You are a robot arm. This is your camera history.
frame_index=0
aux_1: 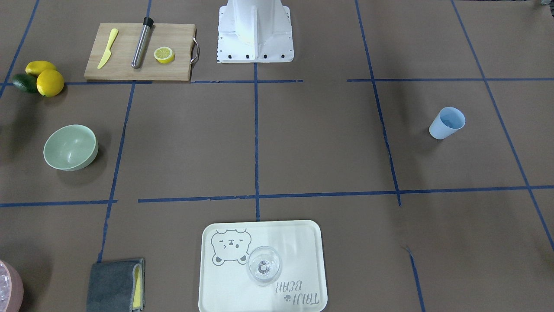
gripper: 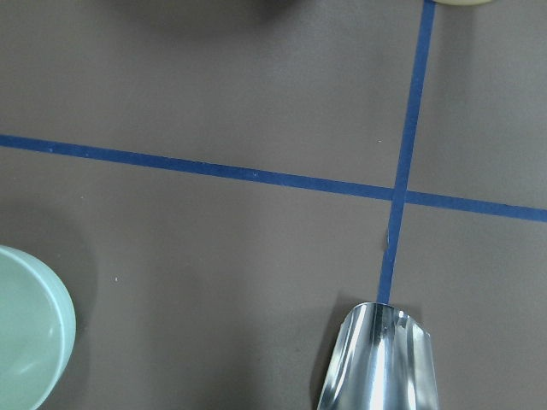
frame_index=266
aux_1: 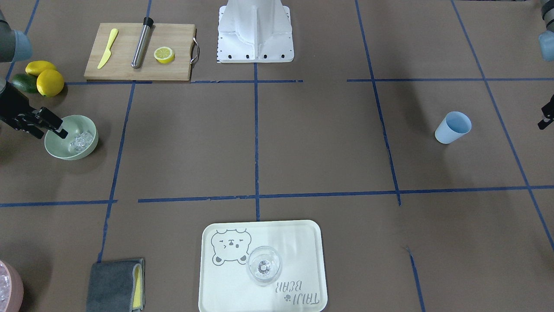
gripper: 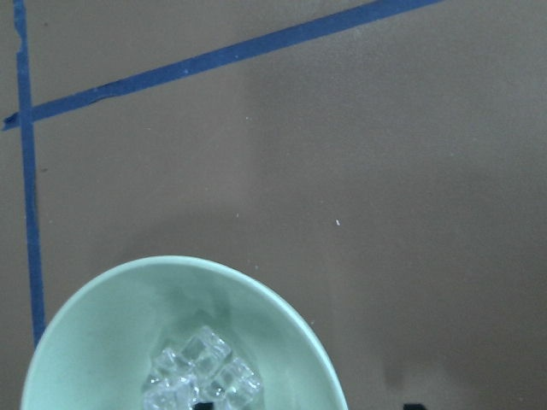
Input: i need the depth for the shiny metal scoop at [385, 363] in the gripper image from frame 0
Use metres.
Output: 0.305
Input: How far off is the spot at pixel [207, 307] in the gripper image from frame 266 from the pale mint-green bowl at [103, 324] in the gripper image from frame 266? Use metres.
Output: 0.047
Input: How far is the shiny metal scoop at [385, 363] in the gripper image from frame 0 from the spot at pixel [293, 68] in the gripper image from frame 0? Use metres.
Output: 0.244
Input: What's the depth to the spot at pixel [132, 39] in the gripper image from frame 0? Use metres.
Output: 0.322
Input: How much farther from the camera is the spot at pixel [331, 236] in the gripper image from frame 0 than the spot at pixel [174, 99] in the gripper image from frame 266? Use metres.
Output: 0.100
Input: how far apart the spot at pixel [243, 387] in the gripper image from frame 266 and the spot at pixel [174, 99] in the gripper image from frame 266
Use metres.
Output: 0.156
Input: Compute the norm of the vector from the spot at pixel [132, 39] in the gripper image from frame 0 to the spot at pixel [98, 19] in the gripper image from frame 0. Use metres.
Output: 0.033
